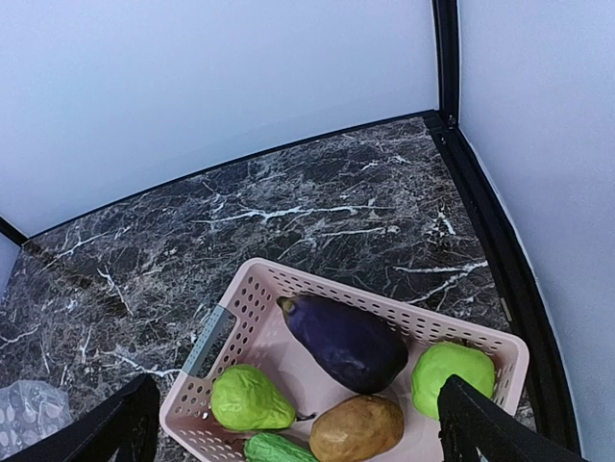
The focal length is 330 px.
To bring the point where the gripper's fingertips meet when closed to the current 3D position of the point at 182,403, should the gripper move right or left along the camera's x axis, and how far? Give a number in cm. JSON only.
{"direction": "left", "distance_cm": 12.0}

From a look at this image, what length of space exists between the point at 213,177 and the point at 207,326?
0.342 metres

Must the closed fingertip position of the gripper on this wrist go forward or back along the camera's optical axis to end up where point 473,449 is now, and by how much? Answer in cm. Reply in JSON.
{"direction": "back", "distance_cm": 2.0}

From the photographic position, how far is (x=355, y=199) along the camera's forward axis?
465mm

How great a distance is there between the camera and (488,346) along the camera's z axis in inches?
9.62

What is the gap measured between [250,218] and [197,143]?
206 mm

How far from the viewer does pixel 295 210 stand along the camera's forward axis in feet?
1.597

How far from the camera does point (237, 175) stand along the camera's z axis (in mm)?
573

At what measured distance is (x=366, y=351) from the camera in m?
0.275

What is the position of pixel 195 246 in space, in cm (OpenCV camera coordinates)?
(-16.4, 2.4, 50.6)

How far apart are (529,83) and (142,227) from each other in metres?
0.646

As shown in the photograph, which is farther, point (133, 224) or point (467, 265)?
point (133, 224)

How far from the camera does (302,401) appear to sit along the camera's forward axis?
32.6 cm

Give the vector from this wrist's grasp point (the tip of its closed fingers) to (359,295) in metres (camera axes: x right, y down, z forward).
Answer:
(0.056, 0.007, 0.201)

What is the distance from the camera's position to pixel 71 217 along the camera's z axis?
0.730 meters

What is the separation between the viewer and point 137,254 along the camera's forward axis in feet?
1.780

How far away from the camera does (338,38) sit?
0.445 metres

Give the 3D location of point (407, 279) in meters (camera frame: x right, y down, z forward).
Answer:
(0.130, 0.057, 0.373)

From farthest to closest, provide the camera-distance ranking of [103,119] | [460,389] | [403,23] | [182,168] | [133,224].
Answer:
[182,168], [133,224], [103,119], [403,23], [460,389]

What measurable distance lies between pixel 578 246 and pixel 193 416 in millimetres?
434

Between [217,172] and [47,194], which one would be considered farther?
[47,194]

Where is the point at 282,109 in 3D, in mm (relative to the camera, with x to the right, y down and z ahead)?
(-29, -212, 545)

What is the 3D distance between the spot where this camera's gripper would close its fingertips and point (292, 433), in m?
0.268

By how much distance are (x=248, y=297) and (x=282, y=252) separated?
0.357 ft

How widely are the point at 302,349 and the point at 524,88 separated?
15.34 inches

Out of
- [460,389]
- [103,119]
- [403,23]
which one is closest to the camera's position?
[460,389]
